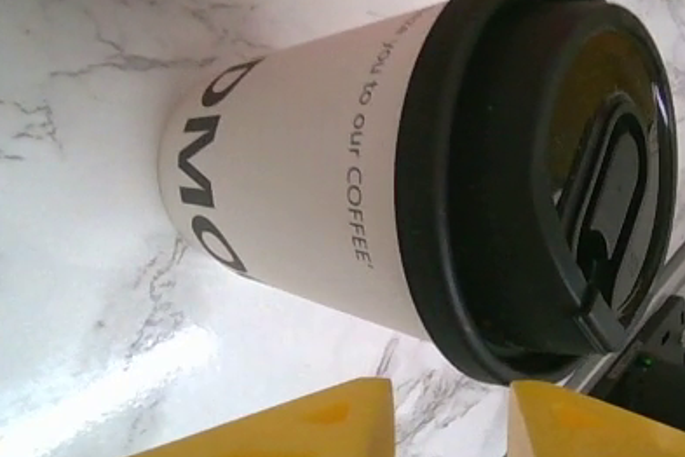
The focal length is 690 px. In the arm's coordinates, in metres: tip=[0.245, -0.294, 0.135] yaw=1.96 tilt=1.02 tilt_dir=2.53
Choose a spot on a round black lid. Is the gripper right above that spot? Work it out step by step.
Round black lid: at (537, 164)
Going straight down, the gripper lands at: (56, 306)
Gap right in the picture ≈ 0.023 m
Gap up in the picture ≈ 0.036 m
Picture right, in the arm's axes = (cos(yaw), sin(yaw)) = (cos(1.96), sin(1.96)) = (-0.379, 0.925)
Picture up, in the arm's axes = (-sin(yaw), cos(yaw)) = (-0.925, -0.379)
Move = gap right · picture right + gap up · picture up = 0.023 · (-0.379, 0.925) + 0.036 · (-0.925, -0.379) = (-0.042, 0.008) m
Target = tip + move = (0.245, -0.294) + (-0.042, 0.008) = (0.203, -0.286) m
Length of the move = √((-0.042)² + 0.008²) = 0.043 m
Lined up (within 0.02 m)? 0.043 ≥ 0.02, so no
